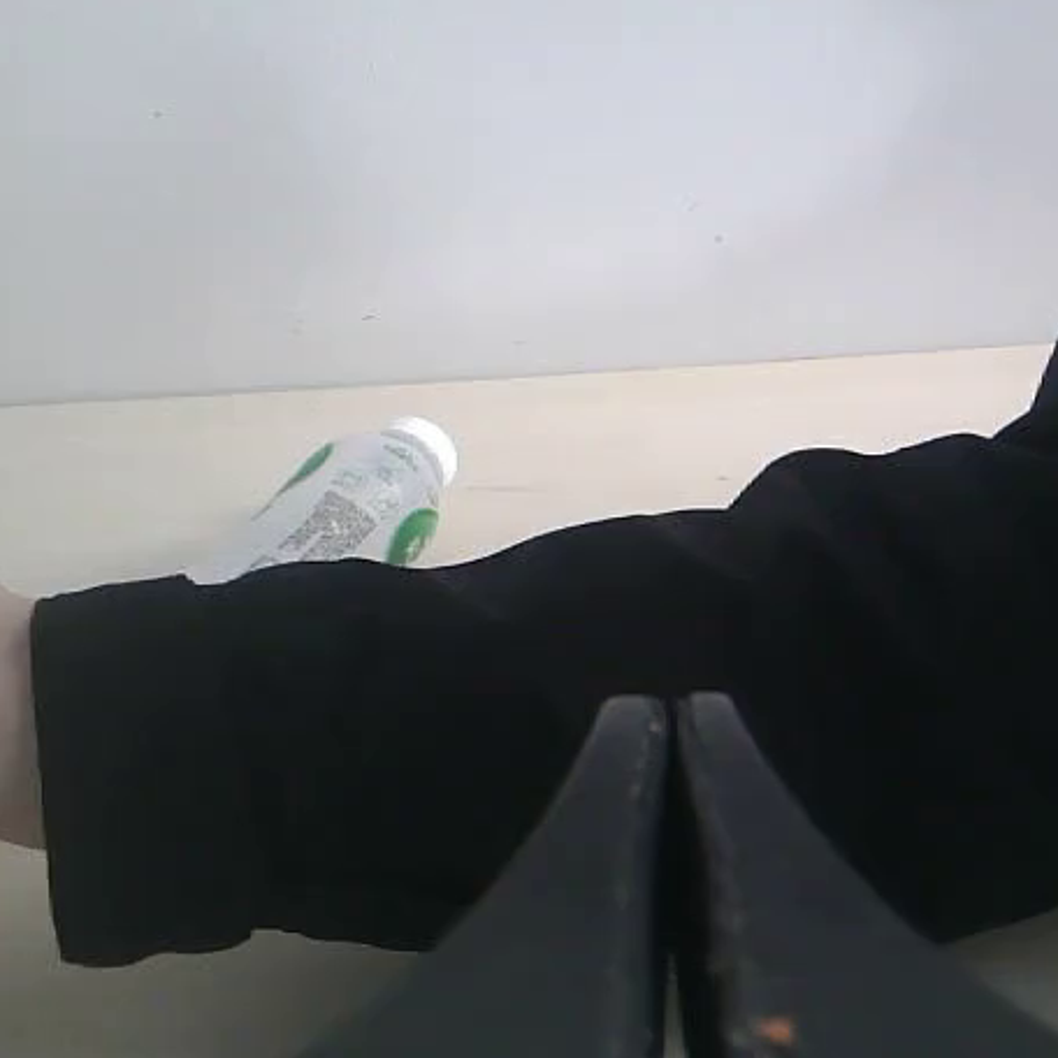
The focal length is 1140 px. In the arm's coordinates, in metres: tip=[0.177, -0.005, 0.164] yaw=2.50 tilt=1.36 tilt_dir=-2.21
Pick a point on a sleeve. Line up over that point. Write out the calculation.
Sleeve: pixel (848, 671)
Spot straight below the gripper: below the picture
Offset right in the picture ≈ 0.043 m
Offset up in the picture ≈ 0.116 m
Picture right, in the arm's axes = (cos(yaw), sin(yaw)) = (cos(2.50), sin(2.50)) = (-0.801, 0.598)
Picture up, in the arm's axes = (-sin(yaw), cos(yaw)) = (-0.598, -0.801)
Move = offset right × picture right + offset up × picture up = 0.043 × (-0.801, 0.598) + 0.116 × (-0.598, -0.801) = (-0.104, -0.067) m
Goal = tip + move = (0.177, -0.005) + (-0.104, -0.067) = (0.073, -0.072) m
Length of the move = √((-0.104)² + (-0.067)²) = 0.124 m
Already lined up (within 0.02 m)? 0.124 ≥ 0.02, so no
